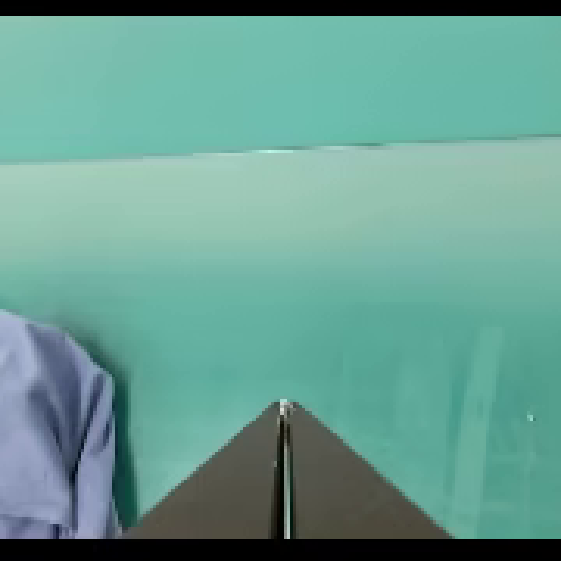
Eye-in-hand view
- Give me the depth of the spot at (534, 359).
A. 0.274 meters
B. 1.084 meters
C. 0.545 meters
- C. 0.545 meters
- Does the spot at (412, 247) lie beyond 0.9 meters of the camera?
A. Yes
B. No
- B. No
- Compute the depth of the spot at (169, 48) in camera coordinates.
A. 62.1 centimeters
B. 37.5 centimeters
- A. 62.1 centimeters
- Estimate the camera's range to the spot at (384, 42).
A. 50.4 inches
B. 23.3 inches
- B. 23.3 inches
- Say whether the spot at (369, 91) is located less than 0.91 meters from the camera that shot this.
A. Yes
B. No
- A. Yes
